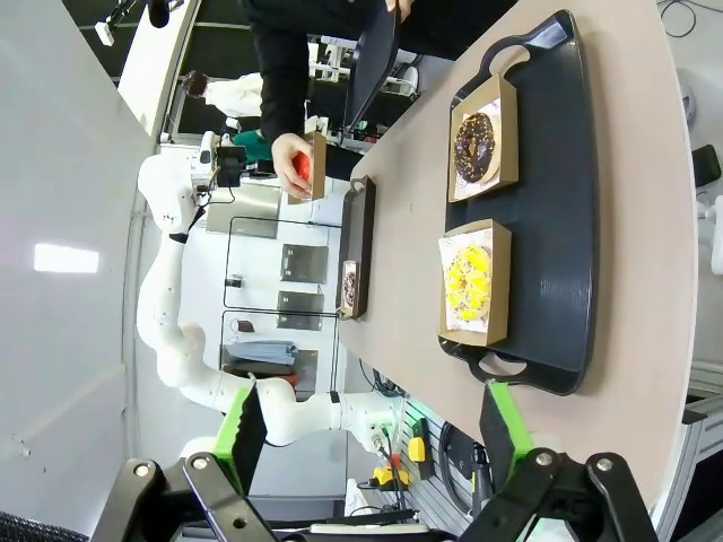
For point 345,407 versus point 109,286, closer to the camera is point 345,407.
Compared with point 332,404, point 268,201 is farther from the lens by 3.3 m.
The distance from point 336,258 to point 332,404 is 3.6 m.
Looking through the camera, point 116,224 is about 3.4 m away.
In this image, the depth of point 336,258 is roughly 4.7 m.
